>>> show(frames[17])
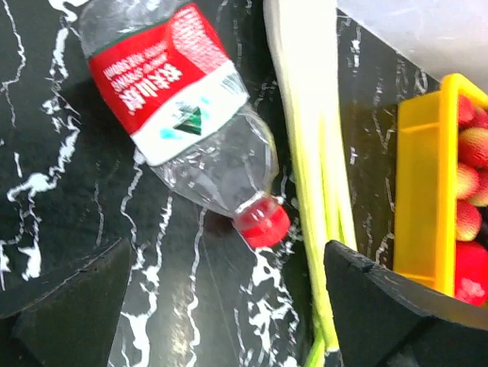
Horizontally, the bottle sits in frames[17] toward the left.
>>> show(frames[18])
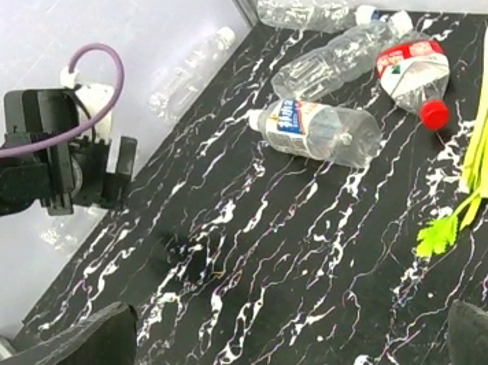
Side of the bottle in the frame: right.
